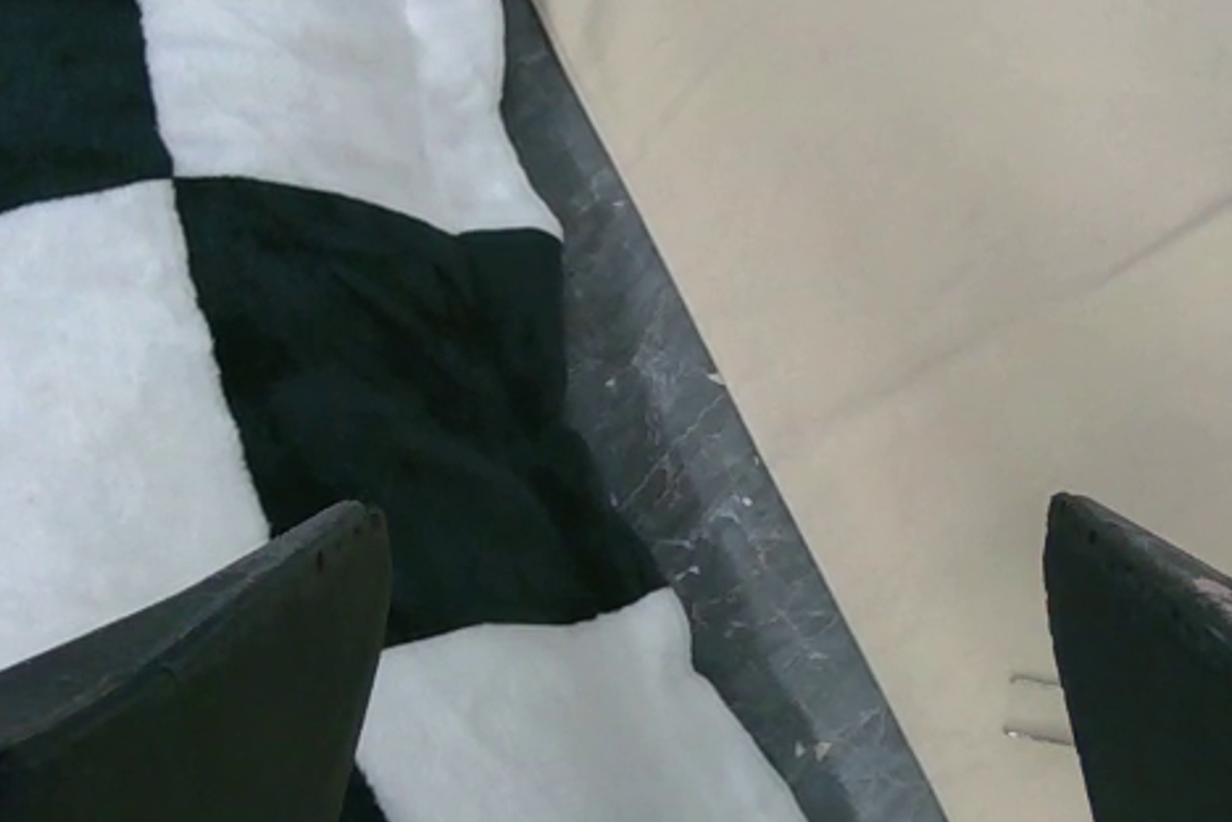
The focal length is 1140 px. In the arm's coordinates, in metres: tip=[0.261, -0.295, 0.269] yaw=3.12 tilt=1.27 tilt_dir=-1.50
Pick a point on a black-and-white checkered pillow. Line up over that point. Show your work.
Black-and-white checkered pillow: at (77, 235)
Going straight down, the gripper lands at: (953, 702)
Error right in the picture ≈ -0.203 m
Error up in the picture ≈ 0.114 m
Picture right, in the arm's axes = (cos(yaw), sin(yaw)) = (cos(3.12), sin(3.12)) = (-1.000, 0.022)
Picture up, in the arm's axes = (-sin(yaw), cos(yaw)) = (-0.022, -1.000)
Move = error right · picture right + error up · picture up = -0.203 · (-1.000, 0.022) + 0.114 · (-0.022, -1.000) = (0.200, -0.118) m
New position = tip + move = (0.261, -0.295) + (0.200, -0.118) = (0.461, -0.413) m
Length of the move = √(0.200² + (-0.118)²) = 0.232 m
Lined up before the move (within 0.02 m)? 0.232 ≥ 0.02, so no
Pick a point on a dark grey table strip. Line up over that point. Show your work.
Dark grey table strip: at (751, 612)
Going straight down, the gripper lands at: (953, 702)
Error right in the picture ≈ -0.070 m
Error up in the picture ≈ 0.035 m
Picture right, in the arm's axes = (cos(yaw), sin(yaw)) = (cos(3.12), sin(3.12)) = (-1.000, 0.022)
Picture up, in the arm's axes = (-sin(yaw), cos(yaw)) = (-0.022, -1.000)
Move = error right · picture right + error up · picture up = -0.070 · (-1.000, 0.022) + 0.035 · (-0.022, -1.000) = (0.069, -0.037) m
New position = tip + move = (0.261, -0.295) + (0.069, -0.037) = (0.330, -0.332) m
Length of the move = √(0.069² + (-0.037)²) = 0.078 m
Lined up before the move (within 0.02 m)? 0.078 ≥ 0.02, so no
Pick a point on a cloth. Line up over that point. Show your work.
Cloth: at (1154, 77)
Going straight down, the gripper lands at: (953, 702)
Error right in the picture ≈ 0.092 m
Error up in the picture ≈ 0.216 m
Picture right, in the arm's axes = (cos(yaw), sin(yaw)) = (cos(3.12), sin(3.12)) = (-1.000, 0.022)
Picture up, in the arm's axes = (-sin(yaw), cos(yaw)) = (-0.022, -1.000)
Move = error right · picture right + error up · picture up = 0.092 · (-1.000, 0.022) + 0.216 · (-0.022, -1.000) = (-0.097, -0.214) m
New position = tip + move = (0.261, -0.295) + (-0.097, -0.214) = (0.164, -0.509) m
Length of the move = √((-0.097)² + (-0.214)²) = 0.235 m
Lined up before the move (within 0.02 m)? 0.235 ≥ 0.02, so no
